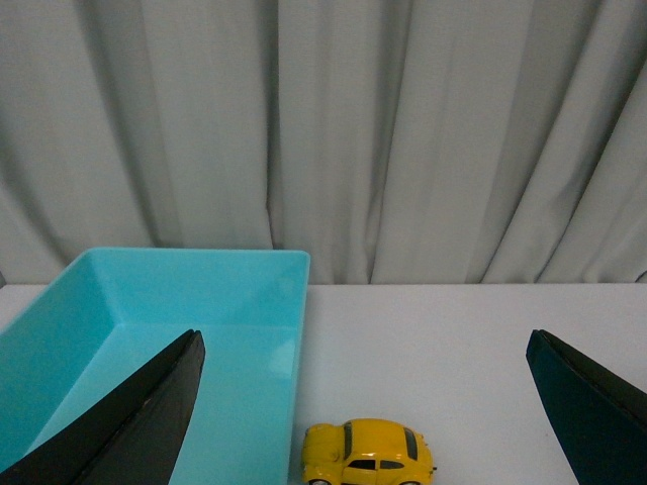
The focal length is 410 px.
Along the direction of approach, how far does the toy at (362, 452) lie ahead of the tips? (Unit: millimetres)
about 102 mm
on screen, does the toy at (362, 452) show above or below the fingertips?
below
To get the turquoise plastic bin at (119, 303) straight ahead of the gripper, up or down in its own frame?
down
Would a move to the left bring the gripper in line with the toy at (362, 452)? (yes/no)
no
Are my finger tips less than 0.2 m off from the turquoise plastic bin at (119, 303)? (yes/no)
no
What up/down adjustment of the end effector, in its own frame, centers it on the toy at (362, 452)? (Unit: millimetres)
down: 206 mm
